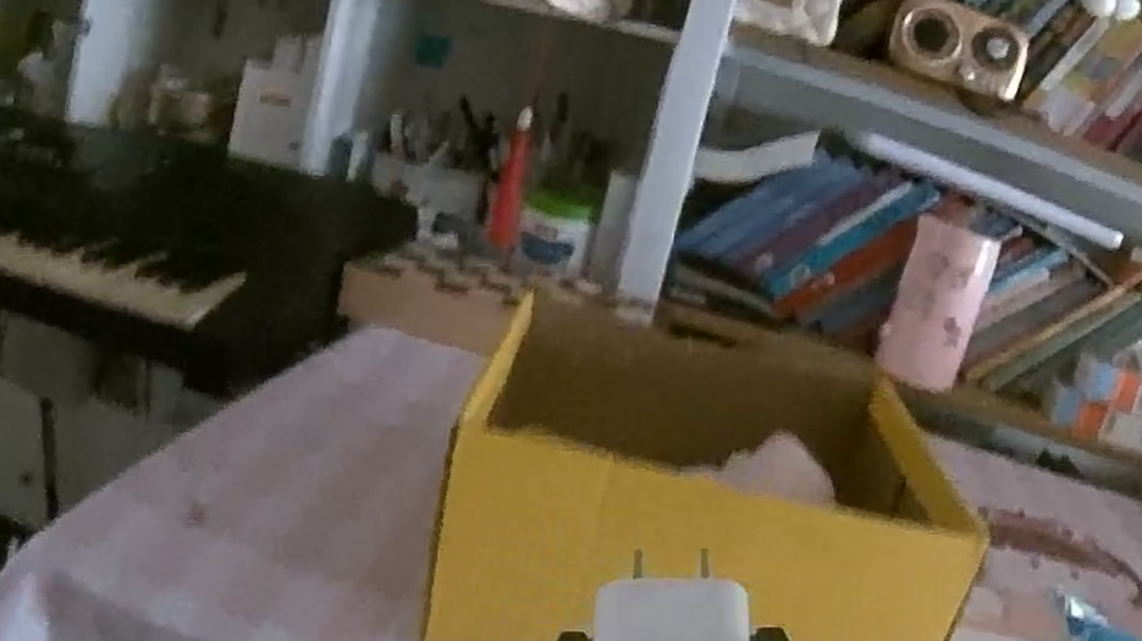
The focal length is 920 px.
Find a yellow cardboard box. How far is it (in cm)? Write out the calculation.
Location: (556, 478)
Edge pixels: (448, 465), (972, 578)
Size in the image = √((972 - 448)² + (578 - 465)²) = 536 px
Real size ≈ 23.6 cm
Distance = focal length × real size / size in the image = 920 × 23.6 / 536 = 40.5 cm
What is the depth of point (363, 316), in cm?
76.8
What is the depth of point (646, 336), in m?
0.568
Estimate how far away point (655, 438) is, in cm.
59.3
